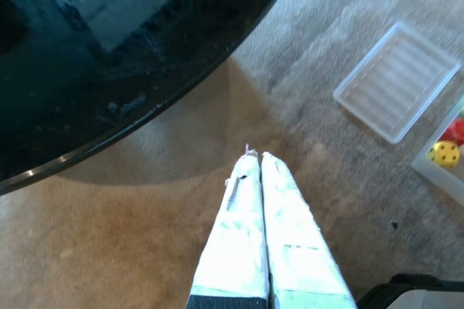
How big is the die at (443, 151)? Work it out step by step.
Real size ≈ 5.4 cm
Edges: (443, 140), (443, 166)
Size in the image = 166 - 140 = 26 px
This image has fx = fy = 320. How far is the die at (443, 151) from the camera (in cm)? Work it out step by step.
Depth = focal length × real size / size in the image = 320 × 5.4 / 26 = 66.5 cm
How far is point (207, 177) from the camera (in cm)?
70.4
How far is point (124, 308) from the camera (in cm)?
65.3
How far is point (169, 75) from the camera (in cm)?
26.0
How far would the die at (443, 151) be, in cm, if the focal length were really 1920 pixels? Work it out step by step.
Depth = focal length × real size / size in the image = 1920 × 5.4 / 26 = 398.8 cm
